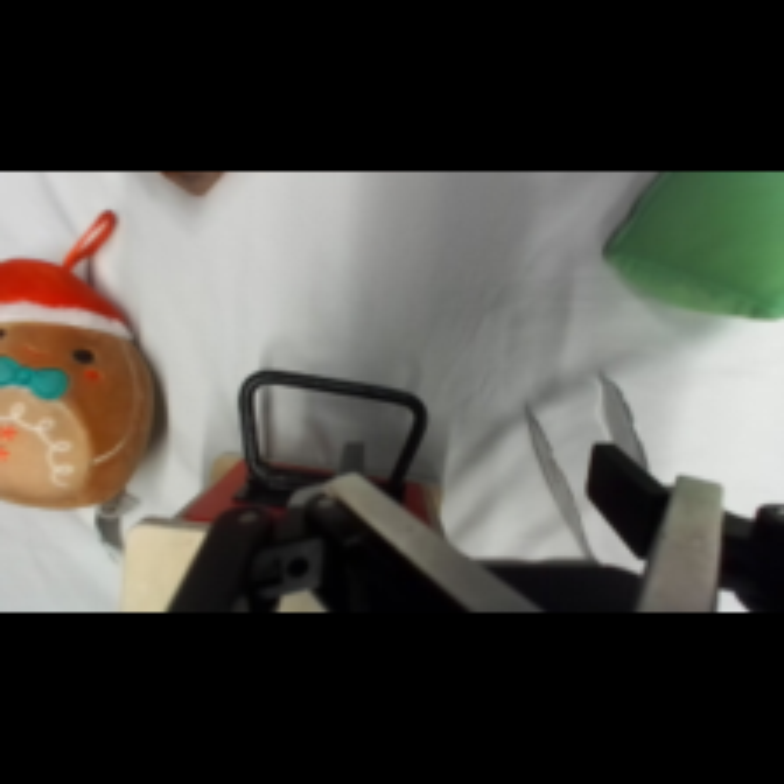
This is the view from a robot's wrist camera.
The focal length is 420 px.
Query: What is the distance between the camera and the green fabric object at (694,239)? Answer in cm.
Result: Approximately 24.7 centimetres.
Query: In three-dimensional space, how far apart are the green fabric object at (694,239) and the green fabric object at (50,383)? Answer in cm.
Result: The distance is about 36.3 centimetres.
